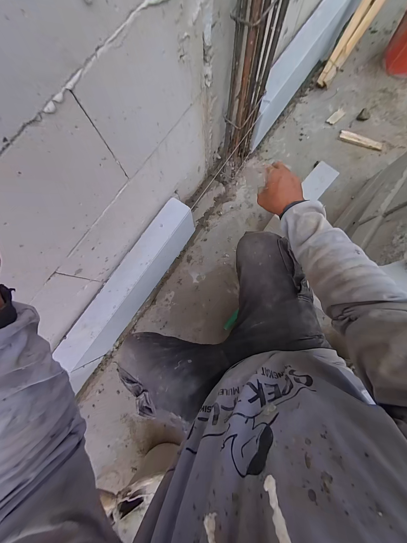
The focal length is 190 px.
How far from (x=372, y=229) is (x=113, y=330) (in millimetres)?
835

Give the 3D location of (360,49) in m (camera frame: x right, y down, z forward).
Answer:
(0.810, -1.143, 0.988)

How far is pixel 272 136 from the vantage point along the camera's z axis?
908mm

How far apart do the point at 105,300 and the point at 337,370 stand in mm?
589

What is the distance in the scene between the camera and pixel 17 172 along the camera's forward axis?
10.43 inches

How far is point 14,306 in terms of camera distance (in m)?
0.166

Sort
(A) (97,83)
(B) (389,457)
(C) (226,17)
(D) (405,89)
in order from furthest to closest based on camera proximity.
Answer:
(D) (405,89)
(C) (226,17)
(A) (97,83)
(B) (389,457)

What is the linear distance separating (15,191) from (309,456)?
1.527 feet

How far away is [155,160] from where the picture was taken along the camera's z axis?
1.604 ft

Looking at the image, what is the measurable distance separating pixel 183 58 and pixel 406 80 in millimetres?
1305

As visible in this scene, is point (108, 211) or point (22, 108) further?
point (108, 211)

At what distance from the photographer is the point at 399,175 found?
0.541m

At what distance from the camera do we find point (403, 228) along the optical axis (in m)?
0.384

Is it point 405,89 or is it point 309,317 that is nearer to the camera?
point 309,317

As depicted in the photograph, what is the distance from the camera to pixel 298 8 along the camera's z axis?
658mm

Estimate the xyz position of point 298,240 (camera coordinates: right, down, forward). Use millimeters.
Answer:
(167, -55, 338)

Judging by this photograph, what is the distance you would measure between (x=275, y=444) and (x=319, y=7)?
54.71 inches

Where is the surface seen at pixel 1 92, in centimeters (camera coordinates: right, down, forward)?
(-22.0, -19.5, 20.9)

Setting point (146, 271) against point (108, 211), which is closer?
point (108, 211)

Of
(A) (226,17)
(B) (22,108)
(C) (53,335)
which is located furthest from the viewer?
(C) (53,335)

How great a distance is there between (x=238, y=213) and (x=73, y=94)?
2.224 feet

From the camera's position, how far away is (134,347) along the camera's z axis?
0.536 metres

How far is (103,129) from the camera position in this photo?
0.326m
